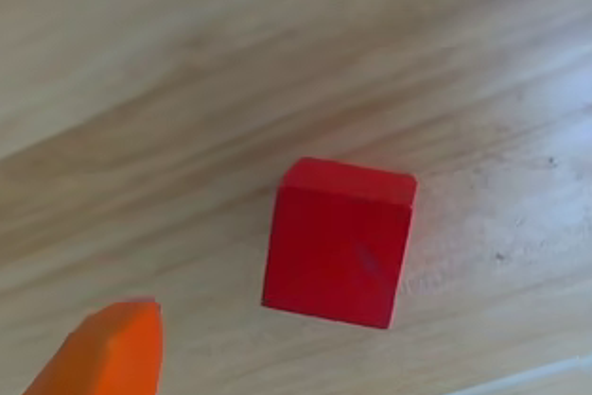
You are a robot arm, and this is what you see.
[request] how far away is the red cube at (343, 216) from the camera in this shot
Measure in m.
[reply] 0.213
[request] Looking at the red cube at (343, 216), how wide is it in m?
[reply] 0.038
